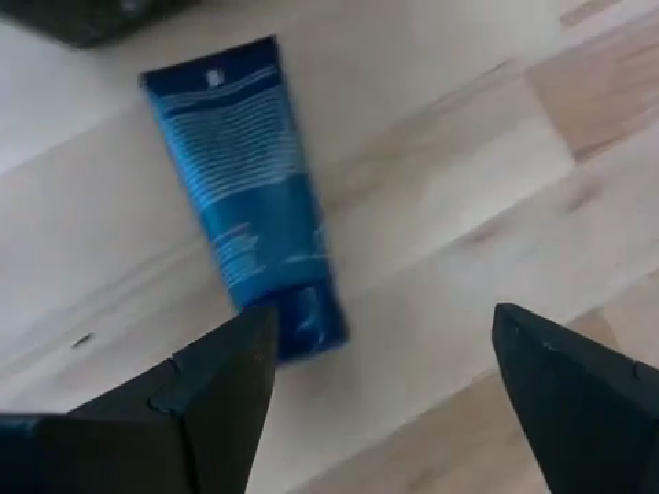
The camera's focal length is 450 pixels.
How long do you think the blue tube is? A rough figure will do.
Approximately 96mm

How wide must the gripper open to fit around the blue tube? A rough figure will do.
Approximately 34mm

